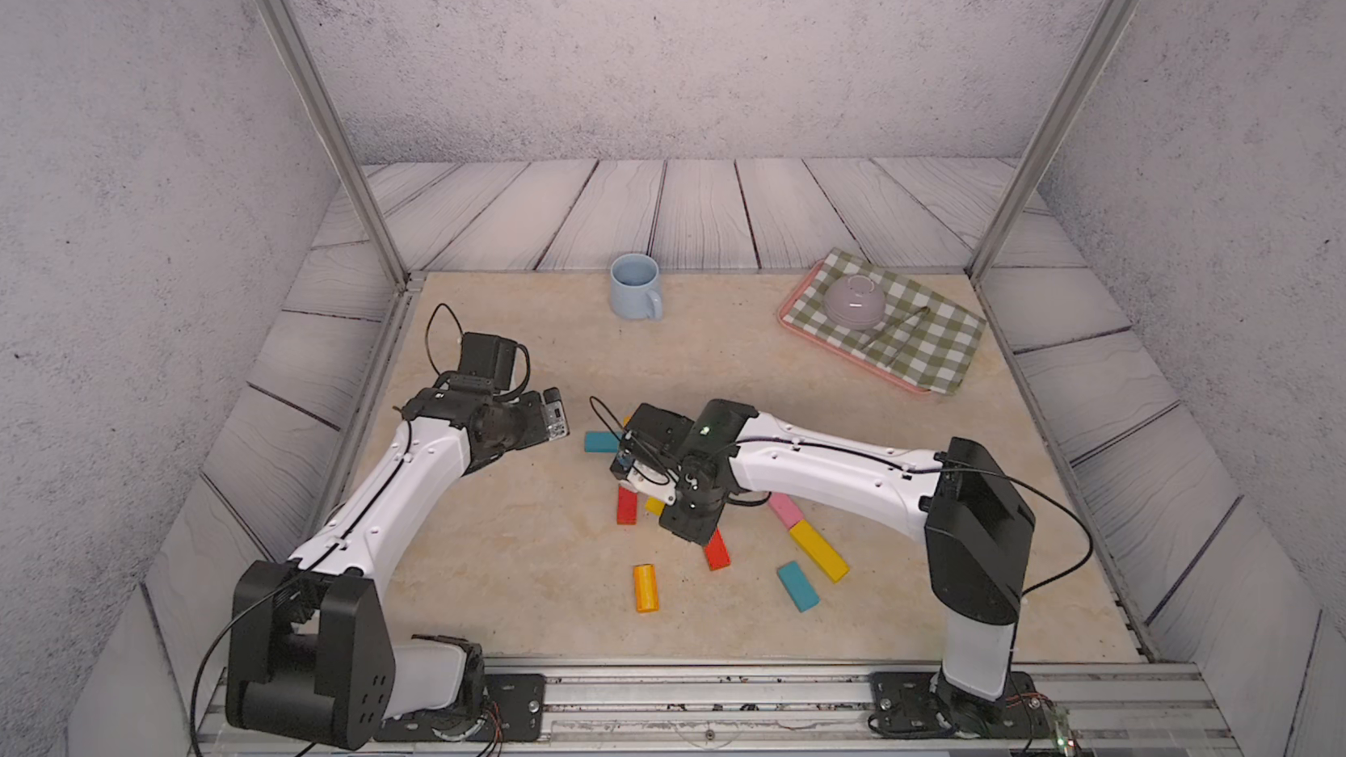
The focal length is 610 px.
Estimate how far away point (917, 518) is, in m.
0.474
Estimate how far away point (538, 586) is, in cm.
84.7
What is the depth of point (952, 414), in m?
1.024
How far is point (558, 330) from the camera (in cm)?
115.3
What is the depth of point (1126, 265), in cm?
88.5
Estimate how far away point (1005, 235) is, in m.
1.166
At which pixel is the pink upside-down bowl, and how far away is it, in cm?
(853, 302), 112.5 cm
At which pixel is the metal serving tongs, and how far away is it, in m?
(920, 313), 1.158 m
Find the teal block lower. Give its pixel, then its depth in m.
(792, 578), 0.848 m
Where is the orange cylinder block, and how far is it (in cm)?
(645, 577), 84.2 cm
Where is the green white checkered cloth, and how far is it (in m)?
(924, 340), 1.114 m
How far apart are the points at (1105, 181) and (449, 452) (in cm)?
99.4
